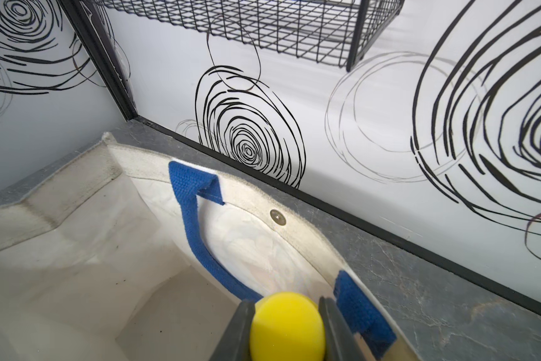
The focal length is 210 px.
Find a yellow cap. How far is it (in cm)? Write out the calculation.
Pixel: (286, 332)
Opposite edges: (249, 335), (324, 335)
Span in pixels = 324 - 249 = 75 px
Real span ≈ 2.6 cm
Distance = focal length × real span / span in pixels = 210 × 2.6 / 75 = 7.3 cm
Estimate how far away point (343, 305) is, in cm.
11.4
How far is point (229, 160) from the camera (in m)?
0.546
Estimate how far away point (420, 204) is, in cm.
36.3
